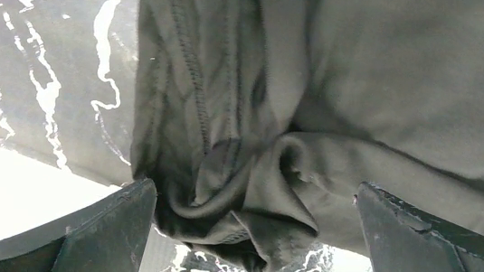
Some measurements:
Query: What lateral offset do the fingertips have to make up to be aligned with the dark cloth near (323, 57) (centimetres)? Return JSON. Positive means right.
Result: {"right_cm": 3.0}
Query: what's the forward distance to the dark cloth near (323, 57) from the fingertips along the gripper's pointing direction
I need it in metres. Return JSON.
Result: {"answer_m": 0.050}
